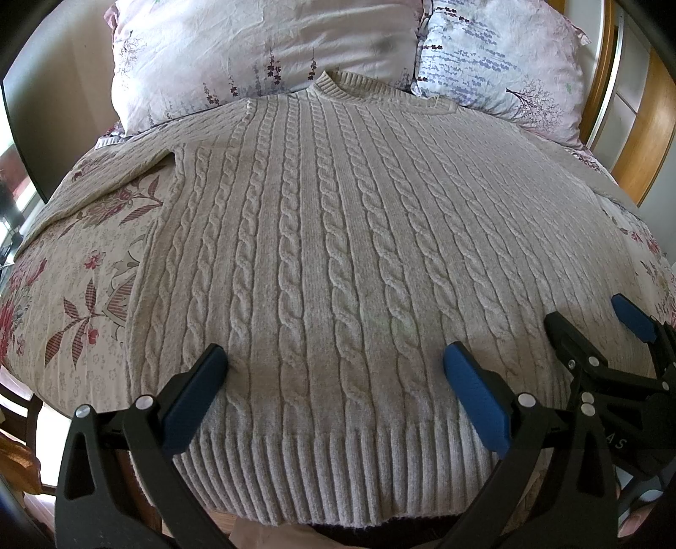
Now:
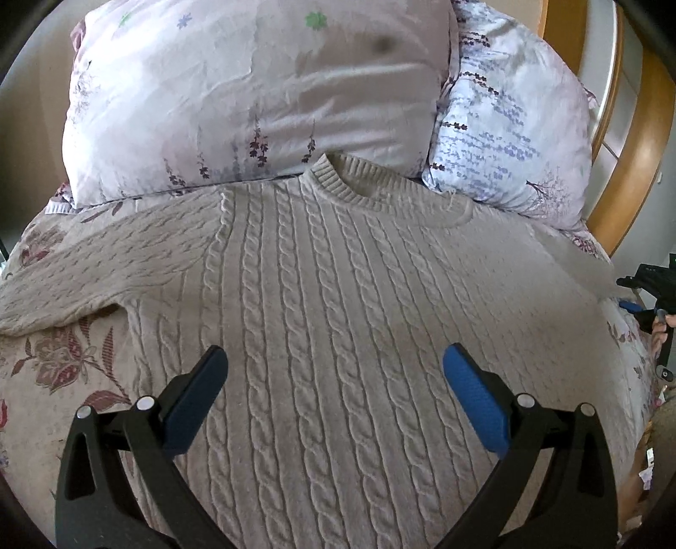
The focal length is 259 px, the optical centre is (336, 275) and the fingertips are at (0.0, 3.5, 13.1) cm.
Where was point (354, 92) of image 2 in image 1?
[342, 26]
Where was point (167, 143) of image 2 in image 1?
[205, 72]
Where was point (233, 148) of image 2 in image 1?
[255, 70]
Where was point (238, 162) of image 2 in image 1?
[259, 81]
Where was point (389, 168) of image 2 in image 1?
[378, 79]
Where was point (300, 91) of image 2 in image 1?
[300, 28]
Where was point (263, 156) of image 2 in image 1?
[278, 75]
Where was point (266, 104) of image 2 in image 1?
[276, 39]
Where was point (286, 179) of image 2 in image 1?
[297, 91]
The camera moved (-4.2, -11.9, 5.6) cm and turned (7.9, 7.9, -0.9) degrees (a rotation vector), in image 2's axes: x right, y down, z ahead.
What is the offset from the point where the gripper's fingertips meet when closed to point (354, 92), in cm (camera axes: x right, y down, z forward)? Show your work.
In image 1: (342, 26)
Lens distortion: significant, but it mostly cancels in the depth
Without the rotation = (342, 26) rotated by (-7.9, -7.9, 0.9) degrees = (311, 86)
Parallax in x = 311 - 354 = -43 px
Pixels from centre = 311 - 336 = -25 px
Depth = (focal length * move right - pixels from centre * move ahead) / parallax = (259 * (-4.2) - (-25) * 5.6) / (-43) = (-1087.8 - (-140)) / (-43) = -947.8 / (-43) = 22.0 cm
Right of the camera ~ 1.9 cm
Down from the camera ~ -19.0 cm
From the fingertips = (right, down, depth) - fingertips = (1.9, -19.0, 22.0) - (0.0, 3.5, 13.1) = (1.9, -22.5, 8.9) cm
If I closed now, would that point be between the fingertips? no
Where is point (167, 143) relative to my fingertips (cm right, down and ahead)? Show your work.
In image 1: (205, 72)
Lens distortion: too large to triangulate
Depth ~ 19.5 cm
Right of the camera ~ -17.1 cm
Down from the camera ~ -13.3 cm
From the fingertips = (right, down, depth) - fingertips = (-17.1, -13.3, 19.5) - (0.0, 3.5, 13.1) = (-17.1, -16.8, 6.4) cm
If I closed now, would that point be between the fingertips? no
